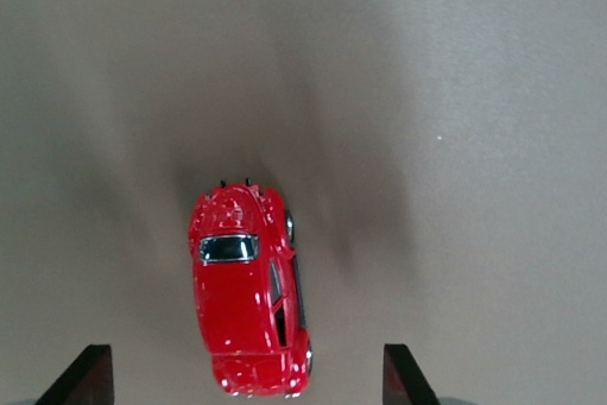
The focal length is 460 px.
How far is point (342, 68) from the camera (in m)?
0.17
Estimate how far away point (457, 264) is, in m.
0.19
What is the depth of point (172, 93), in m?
0.19
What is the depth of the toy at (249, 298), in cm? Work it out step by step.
True size ~ 8.6 cm
Edge pixels: (233, 184), (263, 394)
Apparent size = sqrt((263 - 233)**2 + (394 - 184)**2) = 212 px
Depth = focal length * true size / apparent size = 460 * 8.6 / 212 = 18.7 cm
